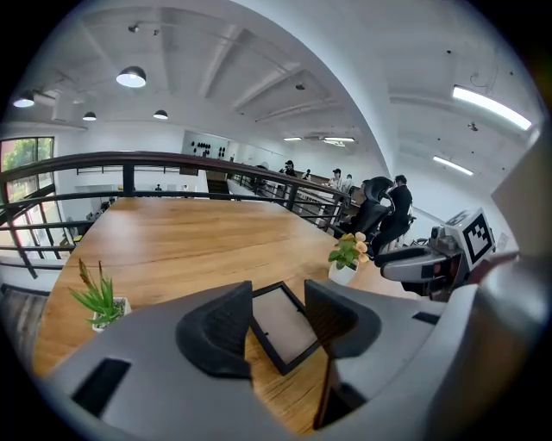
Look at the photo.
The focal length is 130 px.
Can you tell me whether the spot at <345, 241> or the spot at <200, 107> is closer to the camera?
the spot at <345, 241>
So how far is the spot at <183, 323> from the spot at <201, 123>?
242.8 inches
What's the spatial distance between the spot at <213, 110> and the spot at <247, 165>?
207.4 inches
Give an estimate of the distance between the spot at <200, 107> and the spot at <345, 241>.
235.5 inches
